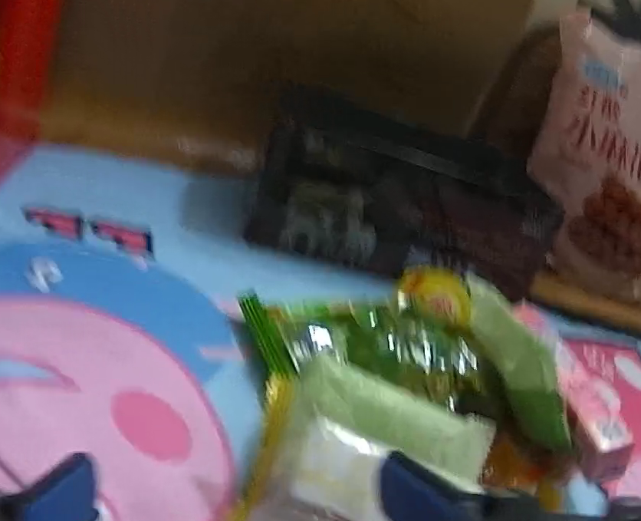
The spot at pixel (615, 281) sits 501 mm from the camera.
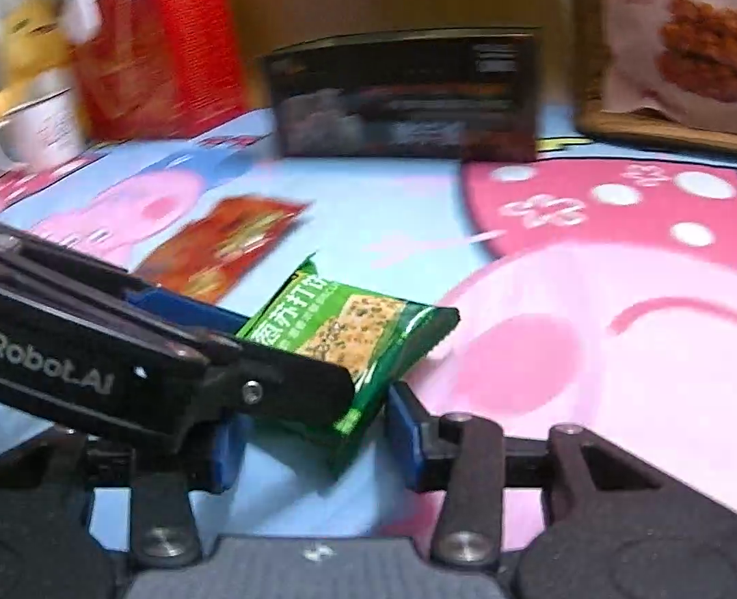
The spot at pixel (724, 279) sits 193 mm from the camera.
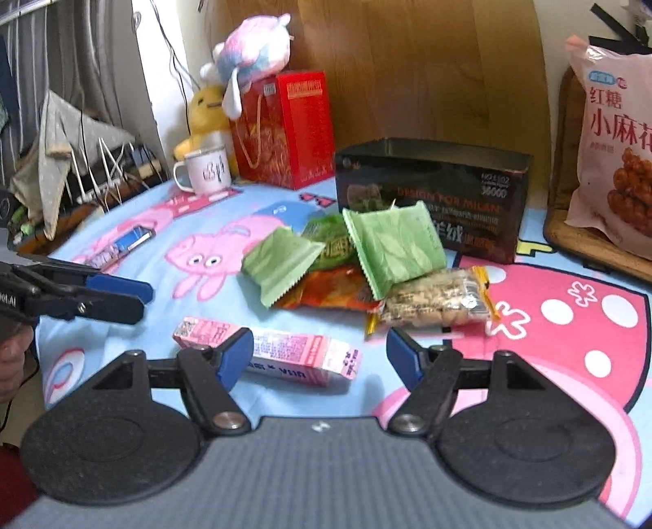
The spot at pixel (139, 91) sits 703 mm from the camera.
